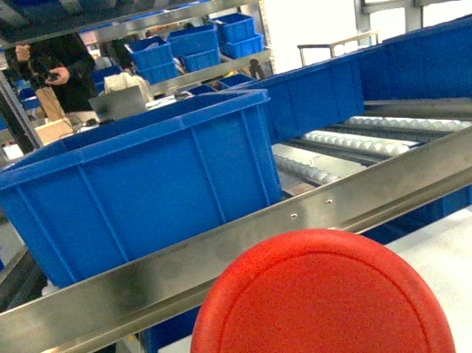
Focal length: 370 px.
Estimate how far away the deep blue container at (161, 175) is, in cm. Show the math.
Physical span ≈ 32.6 cm
Endpoints: (17, 232), (268, 134)
Apparent span = √((268 − 17)² + (232 − 134)²) = 269 px
Depth = focal length × physical span / apparent span = 370 × 32.6 / 269 = 44.8 cm
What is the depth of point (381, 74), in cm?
104.2
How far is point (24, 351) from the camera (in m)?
0.47
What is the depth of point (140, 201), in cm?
46.2
